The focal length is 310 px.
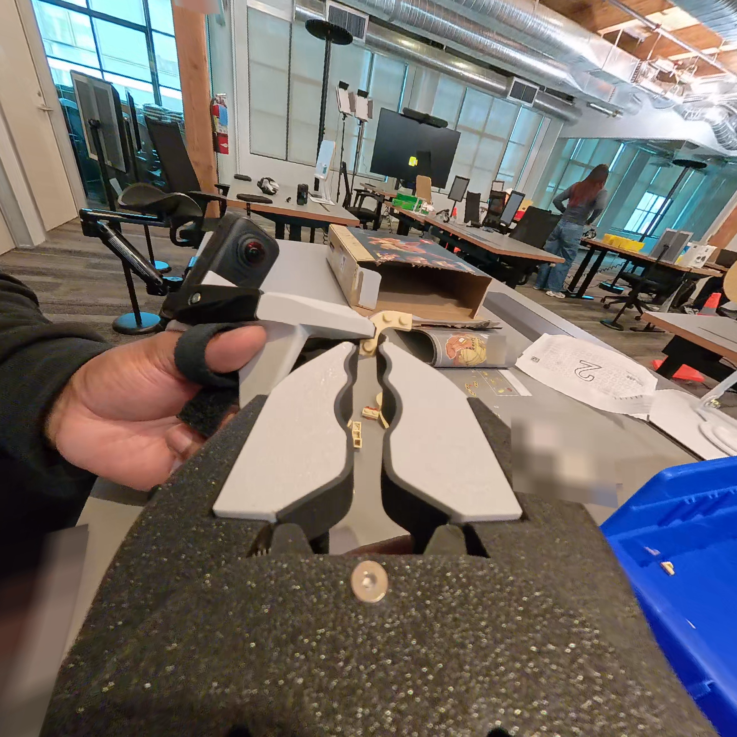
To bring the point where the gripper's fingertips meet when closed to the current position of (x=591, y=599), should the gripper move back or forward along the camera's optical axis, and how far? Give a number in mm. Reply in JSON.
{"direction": "back", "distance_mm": 92}

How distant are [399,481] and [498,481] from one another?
2.3cm

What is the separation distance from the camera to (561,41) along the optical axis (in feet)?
12.854

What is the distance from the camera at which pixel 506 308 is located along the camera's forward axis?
0.679m

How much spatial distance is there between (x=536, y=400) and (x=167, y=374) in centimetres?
38.7

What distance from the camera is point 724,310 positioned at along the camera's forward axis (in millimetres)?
4112

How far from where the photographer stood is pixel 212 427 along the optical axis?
15.6 centimetres

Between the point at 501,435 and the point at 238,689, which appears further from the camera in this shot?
the point at 501,435

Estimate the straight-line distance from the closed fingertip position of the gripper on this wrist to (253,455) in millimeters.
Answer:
80

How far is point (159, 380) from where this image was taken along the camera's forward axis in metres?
0.160

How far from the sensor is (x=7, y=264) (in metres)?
2.151

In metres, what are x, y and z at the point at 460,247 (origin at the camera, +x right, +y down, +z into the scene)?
(0.838, -1.113, 2.832)

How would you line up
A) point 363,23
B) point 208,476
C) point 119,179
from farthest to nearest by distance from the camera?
point 363,23, point 119,179, point 208,476

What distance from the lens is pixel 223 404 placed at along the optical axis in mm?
159

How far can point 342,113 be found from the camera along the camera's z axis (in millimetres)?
4140

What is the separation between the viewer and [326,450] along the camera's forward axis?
0.253ft

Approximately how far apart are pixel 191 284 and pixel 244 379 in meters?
0.110

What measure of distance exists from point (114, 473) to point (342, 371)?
0.158m

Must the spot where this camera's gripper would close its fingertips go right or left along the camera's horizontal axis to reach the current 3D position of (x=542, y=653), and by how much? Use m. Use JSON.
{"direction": "right", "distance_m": 0.024}

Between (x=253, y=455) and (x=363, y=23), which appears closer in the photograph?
(x=253, y=455)

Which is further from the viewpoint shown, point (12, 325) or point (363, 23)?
point (363, 23)

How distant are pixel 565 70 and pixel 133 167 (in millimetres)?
6052

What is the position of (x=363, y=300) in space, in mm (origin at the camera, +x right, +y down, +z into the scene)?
(-9, -112, 511)

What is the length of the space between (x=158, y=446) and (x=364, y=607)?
0.582 feet

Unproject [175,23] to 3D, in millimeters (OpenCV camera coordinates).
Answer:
(-1267, -2261, 2027)

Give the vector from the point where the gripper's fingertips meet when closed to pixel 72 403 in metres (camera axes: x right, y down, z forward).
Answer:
(-0.157, 0.028, 0.020)

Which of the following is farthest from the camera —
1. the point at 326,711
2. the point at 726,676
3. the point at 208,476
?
the point at 726,676
